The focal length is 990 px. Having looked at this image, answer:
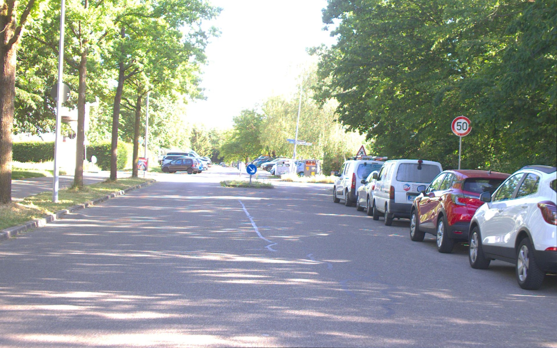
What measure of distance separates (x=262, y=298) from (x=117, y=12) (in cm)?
2406

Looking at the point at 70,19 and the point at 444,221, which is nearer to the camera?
the point at 444,221

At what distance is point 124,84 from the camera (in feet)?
191

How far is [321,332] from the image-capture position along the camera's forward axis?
29.0 feet

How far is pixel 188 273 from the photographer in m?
13.2

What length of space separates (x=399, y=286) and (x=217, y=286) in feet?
7.85

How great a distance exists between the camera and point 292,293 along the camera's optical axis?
1151cm

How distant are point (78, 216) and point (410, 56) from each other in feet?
50.6

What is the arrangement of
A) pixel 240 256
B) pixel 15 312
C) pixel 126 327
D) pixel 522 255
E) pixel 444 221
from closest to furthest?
pixel 126 327, pixel 15 312, pixel 522 255, pixel 240 256, pixel 444 221

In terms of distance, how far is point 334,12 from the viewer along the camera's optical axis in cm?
4817

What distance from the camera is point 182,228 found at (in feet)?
70.6

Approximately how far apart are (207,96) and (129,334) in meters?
51.9

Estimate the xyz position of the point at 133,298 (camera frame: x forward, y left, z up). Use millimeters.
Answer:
(10800, 1554, -1380)

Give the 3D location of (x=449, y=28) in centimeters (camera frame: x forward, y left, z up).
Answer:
(3156, -548, 447)

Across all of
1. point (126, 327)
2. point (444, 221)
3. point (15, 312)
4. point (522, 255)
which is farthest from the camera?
point (444, 221)

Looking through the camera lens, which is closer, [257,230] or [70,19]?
[257,230]

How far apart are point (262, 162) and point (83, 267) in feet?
133

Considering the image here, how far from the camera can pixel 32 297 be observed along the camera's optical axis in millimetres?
10746

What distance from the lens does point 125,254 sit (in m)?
15.7

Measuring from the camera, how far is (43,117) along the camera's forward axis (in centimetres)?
4650

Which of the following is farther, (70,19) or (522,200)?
(70,19)

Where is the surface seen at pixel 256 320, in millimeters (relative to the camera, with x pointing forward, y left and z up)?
(9525, 194, -1424)

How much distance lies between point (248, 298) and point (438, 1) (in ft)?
86.3
